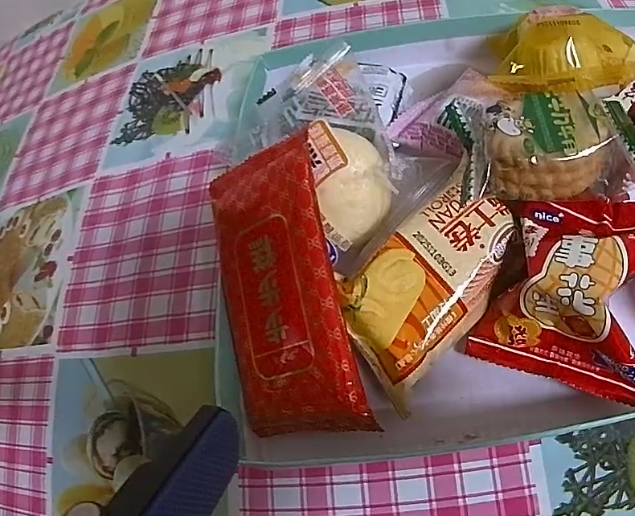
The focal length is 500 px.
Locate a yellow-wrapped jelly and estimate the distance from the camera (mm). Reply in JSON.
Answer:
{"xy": [560, 54], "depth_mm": 183}

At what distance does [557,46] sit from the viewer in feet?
0.60

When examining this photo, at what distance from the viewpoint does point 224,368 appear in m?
0.20

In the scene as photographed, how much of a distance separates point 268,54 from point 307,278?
0.550 ft

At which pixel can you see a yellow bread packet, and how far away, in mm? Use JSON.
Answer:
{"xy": [424, 303], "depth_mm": 173}

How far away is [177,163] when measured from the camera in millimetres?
302

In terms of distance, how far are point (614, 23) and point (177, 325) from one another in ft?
1.01

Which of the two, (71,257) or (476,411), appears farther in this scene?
(71,257)

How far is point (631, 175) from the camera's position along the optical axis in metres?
0.16

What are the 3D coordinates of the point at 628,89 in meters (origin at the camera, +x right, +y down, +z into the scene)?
(0.130, -0.075, 0.174)

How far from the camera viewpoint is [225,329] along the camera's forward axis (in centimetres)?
20.4

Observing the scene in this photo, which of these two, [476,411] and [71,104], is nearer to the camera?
[476,411]

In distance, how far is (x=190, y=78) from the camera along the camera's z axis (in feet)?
1.13

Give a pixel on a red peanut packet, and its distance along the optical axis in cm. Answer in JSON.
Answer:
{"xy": [572, 299], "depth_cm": 14.6}

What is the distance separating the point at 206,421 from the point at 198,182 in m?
0.21

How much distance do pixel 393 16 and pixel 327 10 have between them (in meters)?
0.05

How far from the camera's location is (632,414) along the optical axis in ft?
0.50

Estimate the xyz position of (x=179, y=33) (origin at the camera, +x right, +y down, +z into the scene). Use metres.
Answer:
(-0.126, -0.187, 0.382)

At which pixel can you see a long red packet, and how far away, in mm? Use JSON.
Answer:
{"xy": [287, 295], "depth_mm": 184}

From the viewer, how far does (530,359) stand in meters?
0.17
